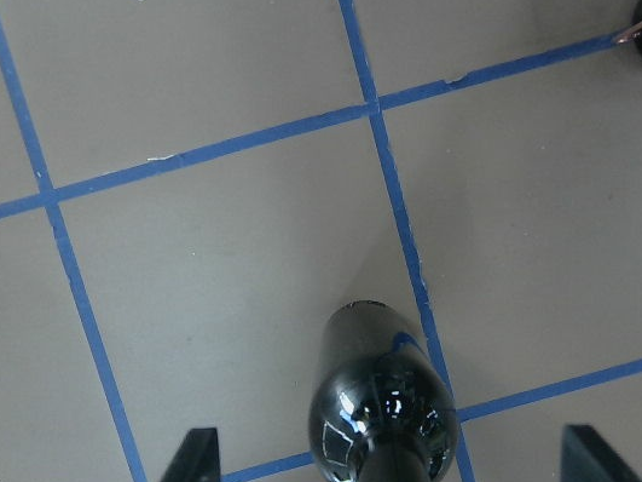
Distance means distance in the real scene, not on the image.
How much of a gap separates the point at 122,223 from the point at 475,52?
11.12 inches

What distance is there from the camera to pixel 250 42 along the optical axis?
1.306ft

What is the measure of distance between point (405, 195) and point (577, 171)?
127mm

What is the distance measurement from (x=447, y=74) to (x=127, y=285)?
0.914ft

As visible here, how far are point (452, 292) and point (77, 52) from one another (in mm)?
319

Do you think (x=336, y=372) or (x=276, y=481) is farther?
(x=276, y=481)

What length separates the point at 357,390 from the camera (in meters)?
0.26

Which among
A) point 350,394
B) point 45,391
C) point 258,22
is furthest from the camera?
point 45,391

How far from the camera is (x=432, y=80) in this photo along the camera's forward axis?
1.309 ft

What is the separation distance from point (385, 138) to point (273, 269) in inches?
4.94

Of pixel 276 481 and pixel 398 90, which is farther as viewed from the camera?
pixel 276 481

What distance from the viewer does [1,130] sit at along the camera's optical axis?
408 millimetres

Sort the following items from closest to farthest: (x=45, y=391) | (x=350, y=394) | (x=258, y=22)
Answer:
(x=350, y=394)
(x=258, y=22)
(x=45, y=391)

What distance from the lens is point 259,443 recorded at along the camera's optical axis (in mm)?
430

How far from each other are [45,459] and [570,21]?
1.658ft

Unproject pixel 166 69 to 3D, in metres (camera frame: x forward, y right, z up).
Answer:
(0.401, -0.109, 0.121)

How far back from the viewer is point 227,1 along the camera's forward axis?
0.40m

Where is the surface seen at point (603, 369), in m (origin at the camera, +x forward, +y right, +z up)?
(0.420, 0.216, -0.098)

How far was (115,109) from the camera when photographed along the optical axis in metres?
0.41

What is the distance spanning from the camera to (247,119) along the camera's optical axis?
40.4 centimetres

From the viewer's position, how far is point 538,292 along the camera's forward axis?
16.30 inches

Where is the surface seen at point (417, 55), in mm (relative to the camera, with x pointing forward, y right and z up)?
(397, 69, 132)

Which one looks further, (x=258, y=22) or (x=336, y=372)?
(x=258, y=22)
